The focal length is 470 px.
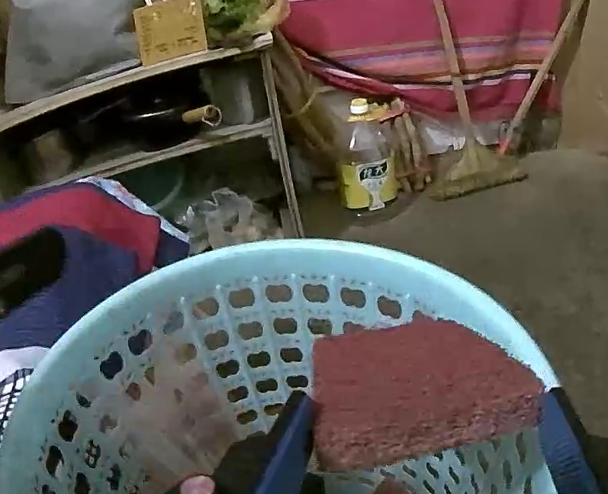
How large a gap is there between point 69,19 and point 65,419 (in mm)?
1007

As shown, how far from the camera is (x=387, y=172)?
1.238m

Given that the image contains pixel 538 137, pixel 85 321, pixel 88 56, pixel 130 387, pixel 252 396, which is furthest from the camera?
pixel 538 137

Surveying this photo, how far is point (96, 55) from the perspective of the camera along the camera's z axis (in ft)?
3.105

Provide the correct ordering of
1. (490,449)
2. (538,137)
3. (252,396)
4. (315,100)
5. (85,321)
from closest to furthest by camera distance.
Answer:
1. (490,449)
2. (85,321)
3. (252,396)
4. (315,100)
5. (538,137)

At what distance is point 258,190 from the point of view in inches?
49.76

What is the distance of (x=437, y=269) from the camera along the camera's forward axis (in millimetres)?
233

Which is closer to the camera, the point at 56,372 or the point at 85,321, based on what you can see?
the point at 56,372

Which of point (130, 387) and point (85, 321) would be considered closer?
point (85, 321)

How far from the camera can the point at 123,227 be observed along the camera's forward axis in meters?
0.465

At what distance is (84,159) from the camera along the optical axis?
1.123m

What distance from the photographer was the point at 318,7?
4.109 feet

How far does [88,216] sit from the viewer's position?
0.433 metres

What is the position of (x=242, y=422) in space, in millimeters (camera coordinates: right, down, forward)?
(-49, 123, 321)

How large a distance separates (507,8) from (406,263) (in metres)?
1.413

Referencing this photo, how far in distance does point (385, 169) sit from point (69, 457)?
112.9cm

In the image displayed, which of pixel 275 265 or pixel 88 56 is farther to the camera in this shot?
pixel 88 56

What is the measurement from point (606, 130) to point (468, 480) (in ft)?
5.227

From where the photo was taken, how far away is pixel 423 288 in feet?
0.777

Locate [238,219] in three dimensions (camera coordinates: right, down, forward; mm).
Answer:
(-169, -70, 1192)

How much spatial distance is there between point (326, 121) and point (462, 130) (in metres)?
0.458

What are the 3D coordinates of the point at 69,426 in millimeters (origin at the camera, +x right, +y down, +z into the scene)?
(-129, 89, 214)

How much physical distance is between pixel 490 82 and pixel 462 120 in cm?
17.9
